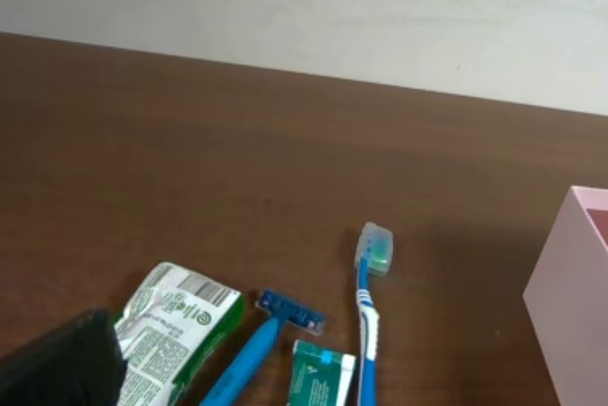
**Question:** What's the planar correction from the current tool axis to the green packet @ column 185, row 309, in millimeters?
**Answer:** left: 96 / down: 116

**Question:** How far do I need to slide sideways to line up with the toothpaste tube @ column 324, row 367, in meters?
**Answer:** left: 0.028

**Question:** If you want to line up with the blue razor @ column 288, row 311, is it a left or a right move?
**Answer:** left

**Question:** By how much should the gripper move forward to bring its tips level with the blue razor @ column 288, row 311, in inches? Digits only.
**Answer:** 6.2

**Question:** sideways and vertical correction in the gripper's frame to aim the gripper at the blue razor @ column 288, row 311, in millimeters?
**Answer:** left: 51 / down: 143

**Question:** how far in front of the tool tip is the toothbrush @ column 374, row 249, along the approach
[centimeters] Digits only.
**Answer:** 21.7

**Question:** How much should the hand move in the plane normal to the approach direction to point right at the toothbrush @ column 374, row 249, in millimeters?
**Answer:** left: 3 / down: 145

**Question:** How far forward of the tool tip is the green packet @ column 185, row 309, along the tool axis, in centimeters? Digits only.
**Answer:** 12.9

